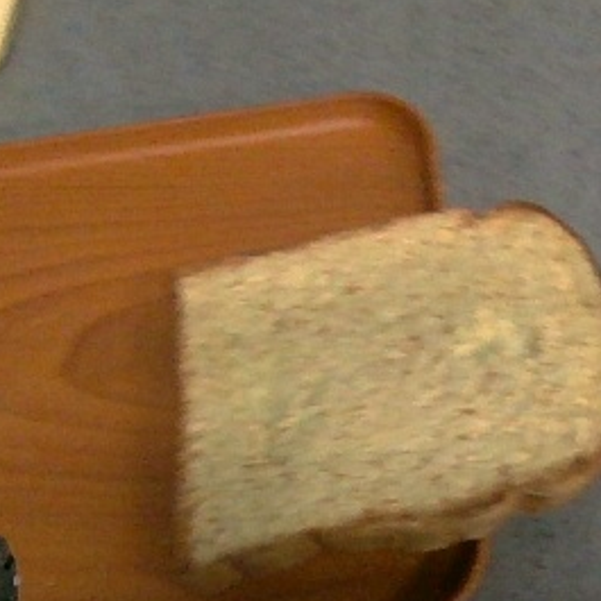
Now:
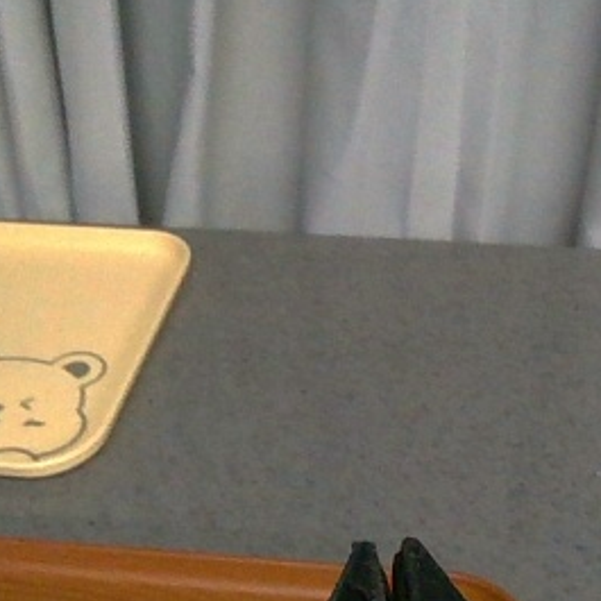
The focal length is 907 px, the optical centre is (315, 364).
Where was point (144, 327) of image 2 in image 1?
out of view
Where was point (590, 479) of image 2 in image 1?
out of view
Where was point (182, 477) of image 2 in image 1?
[85, 69]
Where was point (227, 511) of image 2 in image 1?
[133, 90]
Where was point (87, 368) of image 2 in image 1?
out of view
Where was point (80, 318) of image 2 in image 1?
out of view
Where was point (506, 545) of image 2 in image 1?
[405, 62]
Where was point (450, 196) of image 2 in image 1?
out of view
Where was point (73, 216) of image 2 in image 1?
out of view
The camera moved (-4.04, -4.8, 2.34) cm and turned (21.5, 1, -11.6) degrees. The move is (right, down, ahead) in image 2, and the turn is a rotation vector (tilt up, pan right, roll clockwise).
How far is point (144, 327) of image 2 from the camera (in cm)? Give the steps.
Same point in image 1: out of view, so can't triangulate
Estimated depth ≈ 52.6 cm
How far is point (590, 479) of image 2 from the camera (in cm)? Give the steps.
Same point in image 1: out of view, so can't triangulate
Estimated depth ≈ 42.4 cm
